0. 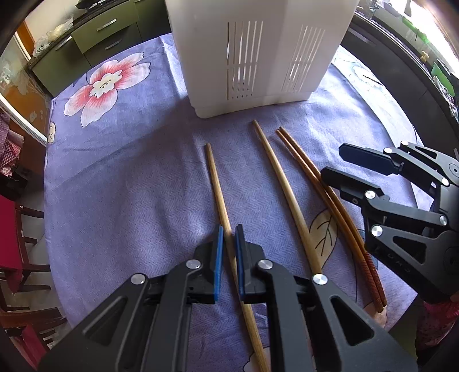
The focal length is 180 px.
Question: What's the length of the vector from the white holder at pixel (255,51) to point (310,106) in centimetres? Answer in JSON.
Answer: {"answer_cm": 10.3}

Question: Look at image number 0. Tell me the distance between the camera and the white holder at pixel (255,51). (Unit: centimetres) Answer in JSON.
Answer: {"answer_cm": 9.7}

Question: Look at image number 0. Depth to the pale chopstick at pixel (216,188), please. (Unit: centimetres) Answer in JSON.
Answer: {"answer_cm": 13.8}

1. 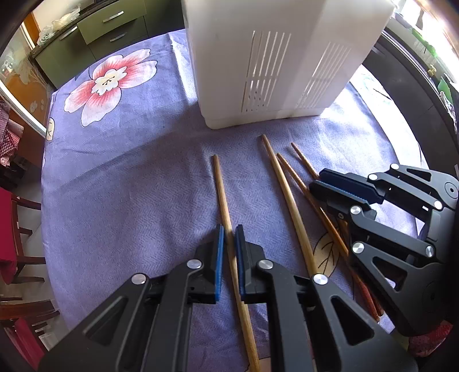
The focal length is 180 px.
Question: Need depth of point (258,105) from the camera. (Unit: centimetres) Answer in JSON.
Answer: {"answer_cm": 13.3}

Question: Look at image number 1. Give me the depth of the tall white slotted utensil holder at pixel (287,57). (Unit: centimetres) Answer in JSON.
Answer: {"answer_cm": 8.5}

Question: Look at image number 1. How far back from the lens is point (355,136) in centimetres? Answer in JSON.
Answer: {"answer_cm": 16.4}

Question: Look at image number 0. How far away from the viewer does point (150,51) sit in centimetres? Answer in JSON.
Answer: {"answer_cm": 21.2}

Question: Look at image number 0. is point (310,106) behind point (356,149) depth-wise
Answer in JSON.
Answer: {"answer": true}

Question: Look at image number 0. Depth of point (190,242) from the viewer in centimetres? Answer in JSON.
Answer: {"answer_cm": 12.8}

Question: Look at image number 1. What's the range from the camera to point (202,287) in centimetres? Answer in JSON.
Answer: {"answer_cm": 7.0}

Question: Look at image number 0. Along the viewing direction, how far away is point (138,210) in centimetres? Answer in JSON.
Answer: {"answer_cm": 13.5}

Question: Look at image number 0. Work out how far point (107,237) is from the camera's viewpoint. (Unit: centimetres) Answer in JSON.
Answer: {"answer_cm": 12.7}

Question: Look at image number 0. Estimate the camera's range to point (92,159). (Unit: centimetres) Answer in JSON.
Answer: {"answer_cm": 15.0}

